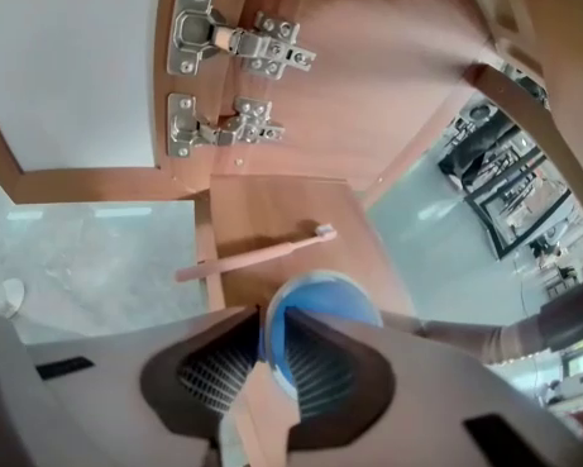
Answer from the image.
Point to a wooden shelf, then give the depth in cm.
Answer:
(282, 205), 23.4 cm
